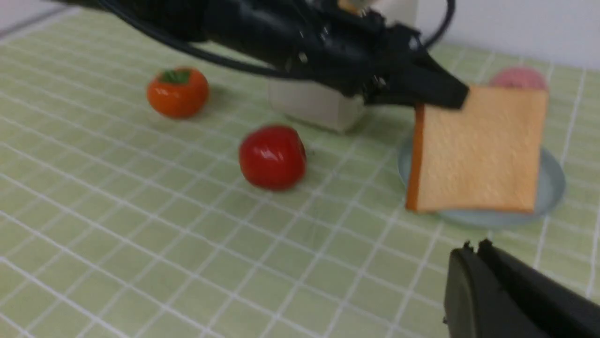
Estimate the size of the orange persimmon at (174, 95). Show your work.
Real span: about 8.5 cm
Opposite edges: (158, 112), (199, 71)
Span in pixels = sqrt((199 - 158)^2 + (112 - 71)^2) = 58 px
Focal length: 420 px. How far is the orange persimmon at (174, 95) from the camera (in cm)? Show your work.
Distance = focal length * real span / span in pixels = 420 * 8.5 / 58 = 61.6 cm
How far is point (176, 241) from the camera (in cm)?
45.5
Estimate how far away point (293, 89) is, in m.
0.552
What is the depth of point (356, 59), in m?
0.306
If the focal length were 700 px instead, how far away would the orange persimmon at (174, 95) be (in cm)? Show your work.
Distance = focal length * real span / span in pixels = 700 * 8.5 / 58 = 102.6 cm
